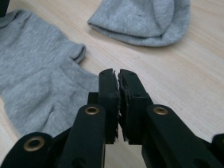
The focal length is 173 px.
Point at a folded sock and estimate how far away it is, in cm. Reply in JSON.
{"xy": [144, 10], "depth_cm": 16.4}
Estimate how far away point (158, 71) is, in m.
0.147
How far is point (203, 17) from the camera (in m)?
0.172
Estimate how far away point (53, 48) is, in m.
0.159
